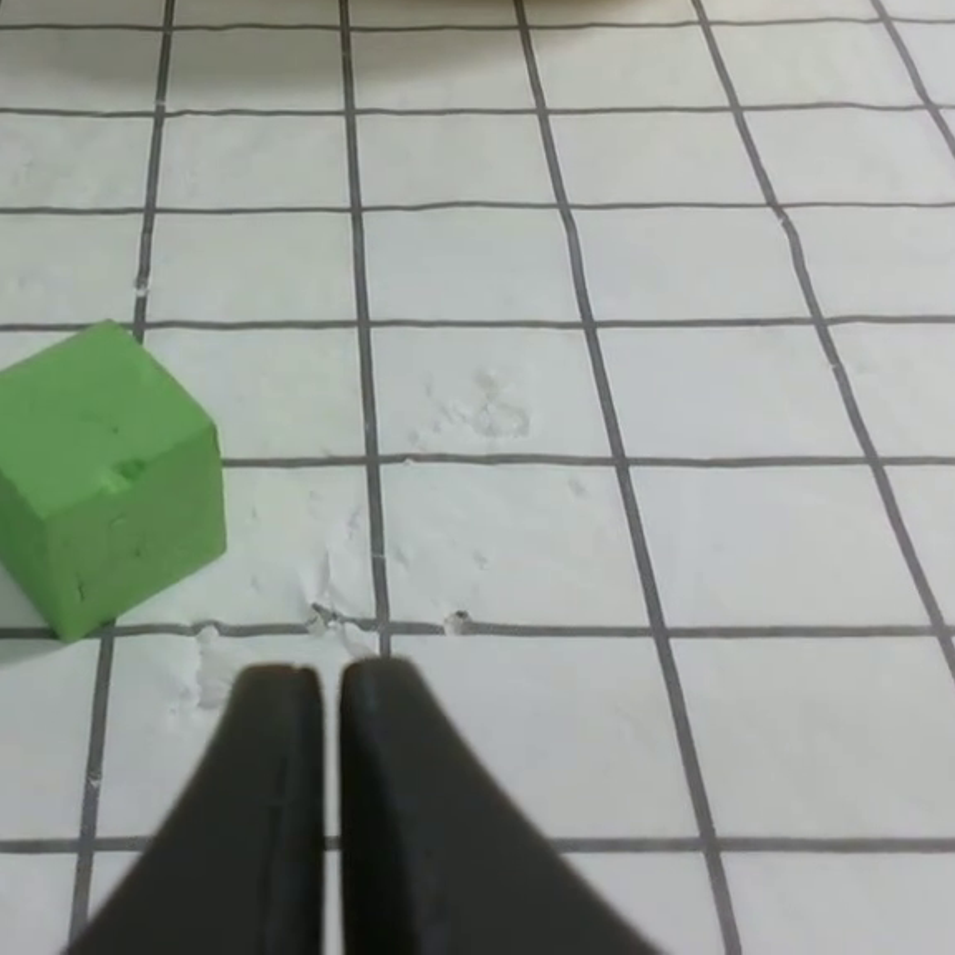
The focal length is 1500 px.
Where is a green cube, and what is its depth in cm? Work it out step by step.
Location: (80, 430)
Edges: (32, 357), (157, 593)
Size in pixels = √((157 − 32)² + (593 − 357)²) = 267 px
True size ≈ 4.7 cm
Distance from the camera = focal length × true size ÷ size in pixels = 1500 × 4.7 ÷ 267 = 26.4 cm
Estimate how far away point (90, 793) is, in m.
0.240
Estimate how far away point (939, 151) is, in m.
0.361
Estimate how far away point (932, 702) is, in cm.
25.0
